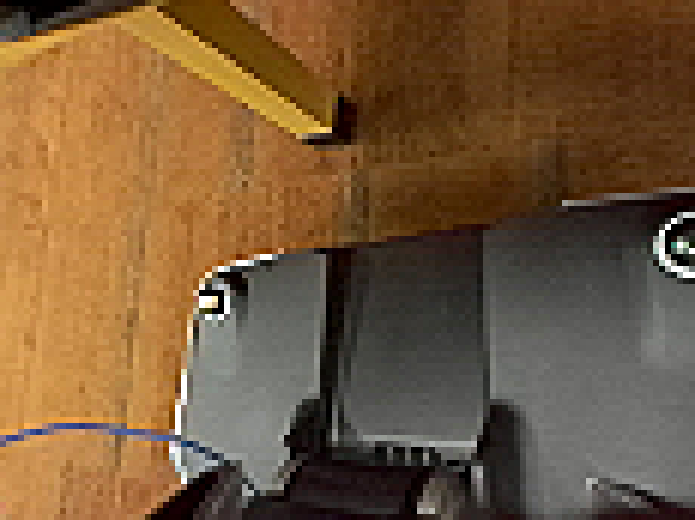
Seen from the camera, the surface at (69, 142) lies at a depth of 1.546 m.
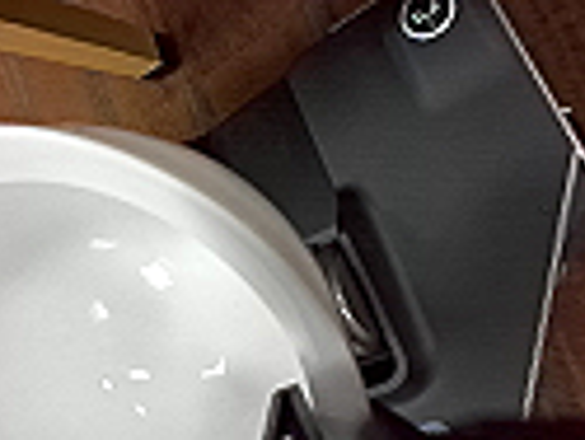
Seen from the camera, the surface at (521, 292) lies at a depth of 0.419 m.
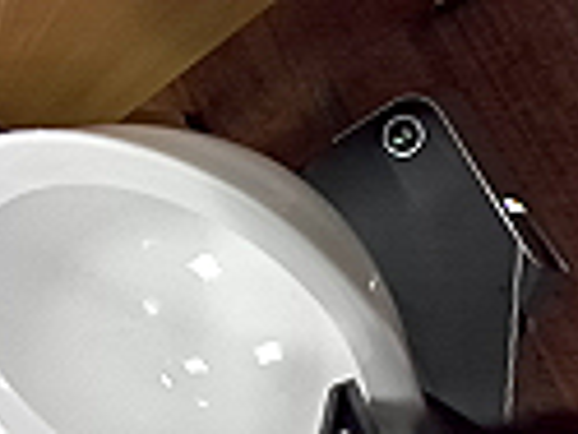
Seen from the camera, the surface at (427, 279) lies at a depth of 0.535 m.
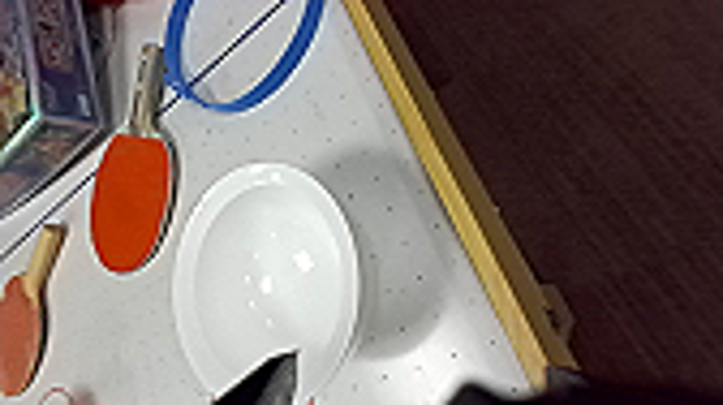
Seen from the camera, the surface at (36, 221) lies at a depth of 0.539 m.
